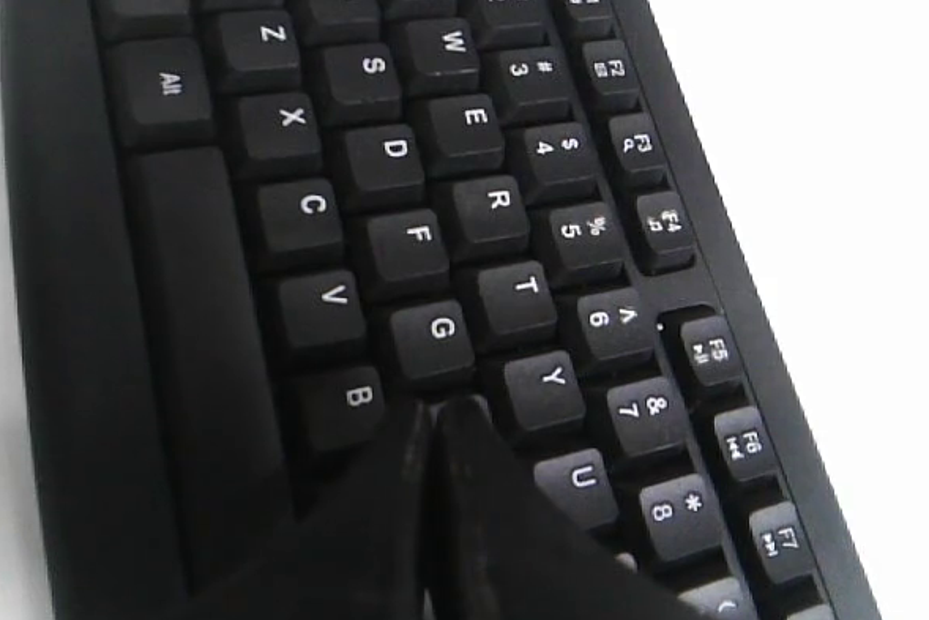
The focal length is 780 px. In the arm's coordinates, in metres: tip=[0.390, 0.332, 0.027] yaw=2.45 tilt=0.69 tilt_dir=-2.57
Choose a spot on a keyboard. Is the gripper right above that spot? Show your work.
Keyboard: pixel (332, 174)
Where the gripper would land: (404, 497)
Error right in the image: about -0.016 m
Error up in the image: about 0.061 m
Image right, in the arm's axes = (cos(yaw), sin(yaw)) = (cos(2.45), sin(2.45)) = (-0.770, 0.638)
Image up, in the arm's axes = (-sin(yaw), cos(yaw)) = (-0.638, -0.770)
Move = error right * image right + error up * image up = -0.016 * (-0.770, 0.638) + 0.061 * (-0.638, -0.770) = (-0.027, -0.057) m
New position = tip + move = (0.390, 0.332) + (-0.027, -0.057) = (0.363, 0.275) m
Distance to move = sqrt((-0.027)^2 + (-0.057)^2) = 0.063 m
Lined up (within 0.02 m)? 0.063 >= 0.02, so no
